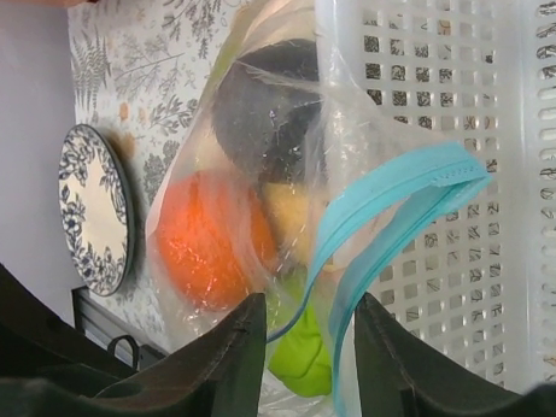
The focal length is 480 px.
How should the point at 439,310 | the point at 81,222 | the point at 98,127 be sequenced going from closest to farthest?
the point at 439,310 → the point at 98,127 → the point at 81,222

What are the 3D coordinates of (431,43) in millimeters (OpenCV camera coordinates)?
(67, -72, 208)

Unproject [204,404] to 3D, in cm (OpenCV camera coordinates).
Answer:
(-1.1, 2.9, 6.9)

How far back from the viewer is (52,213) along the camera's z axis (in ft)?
2.342

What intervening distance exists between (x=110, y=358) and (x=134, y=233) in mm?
363

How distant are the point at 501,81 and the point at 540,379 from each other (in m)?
0.154

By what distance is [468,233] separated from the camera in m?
0.220

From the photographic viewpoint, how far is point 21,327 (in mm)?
192

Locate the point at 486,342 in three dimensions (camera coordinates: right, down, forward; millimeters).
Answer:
(105, 68, 227)

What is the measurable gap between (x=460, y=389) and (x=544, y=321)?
0.631 ft

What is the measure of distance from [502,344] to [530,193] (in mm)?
79

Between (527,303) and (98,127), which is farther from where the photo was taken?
(98,127)

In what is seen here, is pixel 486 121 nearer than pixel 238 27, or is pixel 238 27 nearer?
pixel 486 121

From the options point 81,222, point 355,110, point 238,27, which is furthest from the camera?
point 81,222

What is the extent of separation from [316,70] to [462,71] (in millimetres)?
74

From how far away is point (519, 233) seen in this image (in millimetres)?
232

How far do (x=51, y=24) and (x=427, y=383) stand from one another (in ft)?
2.417

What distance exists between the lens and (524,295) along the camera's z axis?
233 mm

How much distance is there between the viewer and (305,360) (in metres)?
0.231

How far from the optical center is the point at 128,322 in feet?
2.066

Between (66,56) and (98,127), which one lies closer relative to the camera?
(98,127)

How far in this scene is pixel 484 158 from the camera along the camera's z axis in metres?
0.223

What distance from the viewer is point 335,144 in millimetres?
186
